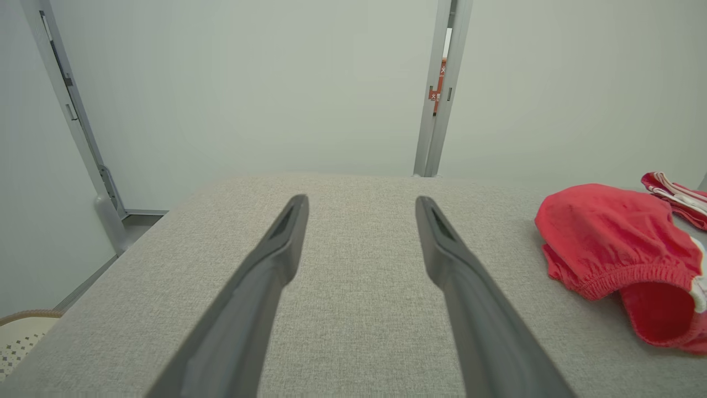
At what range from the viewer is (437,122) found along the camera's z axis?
773mm

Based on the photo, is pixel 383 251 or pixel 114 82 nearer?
pixel 383 251

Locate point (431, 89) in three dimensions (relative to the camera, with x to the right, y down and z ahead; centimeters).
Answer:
(21.0, -27.3, 72.8)

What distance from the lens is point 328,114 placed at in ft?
2.484

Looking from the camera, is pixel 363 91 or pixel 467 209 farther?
pixel 363 91

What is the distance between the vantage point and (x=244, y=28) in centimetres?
65.4

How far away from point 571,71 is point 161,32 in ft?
3.525

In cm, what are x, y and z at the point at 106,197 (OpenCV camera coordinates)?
(-62.1, 1.8, 65.3)

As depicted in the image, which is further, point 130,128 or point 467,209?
point 130,128

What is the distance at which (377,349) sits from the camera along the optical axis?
0.724ft

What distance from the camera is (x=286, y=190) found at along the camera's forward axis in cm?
44.7

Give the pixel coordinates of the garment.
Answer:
(608, 232)

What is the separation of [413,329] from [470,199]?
26.4 cm

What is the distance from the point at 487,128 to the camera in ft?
2.559

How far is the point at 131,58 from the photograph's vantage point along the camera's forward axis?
26.77 inches

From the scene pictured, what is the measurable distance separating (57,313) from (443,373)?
651 millimetres

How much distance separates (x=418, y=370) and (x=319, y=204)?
252 millimetres

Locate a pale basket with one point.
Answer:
(16, 337)

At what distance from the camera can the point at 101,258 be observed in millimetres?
652
